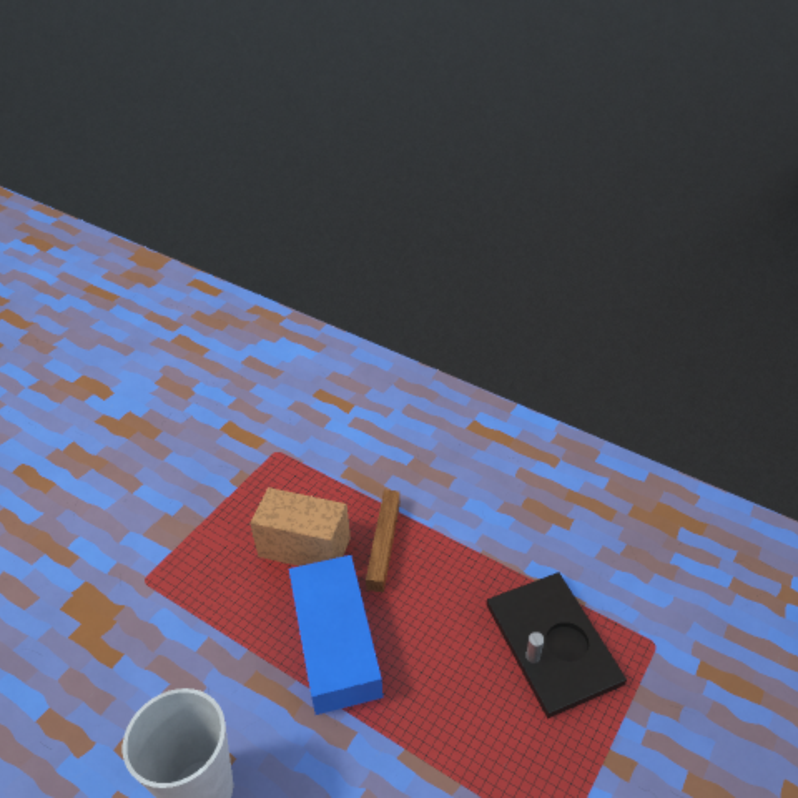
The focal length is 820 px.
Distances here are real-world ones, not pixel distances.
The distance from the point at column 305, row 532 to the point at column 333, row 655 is 119mm.
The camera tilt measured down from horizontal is 44 degrees.
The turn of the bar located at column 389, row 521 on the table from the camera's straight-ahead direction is 10 degrees.
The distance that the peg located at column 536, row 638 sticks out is 30mm.
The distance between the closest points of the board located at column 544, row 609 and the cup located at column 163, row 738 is 252mm.
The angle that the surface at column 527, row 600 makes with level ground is 0 degrees.
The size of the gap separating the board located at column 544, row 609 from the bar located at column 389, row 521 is 98mm.
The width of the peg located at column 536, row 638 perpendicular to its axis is 13mm.
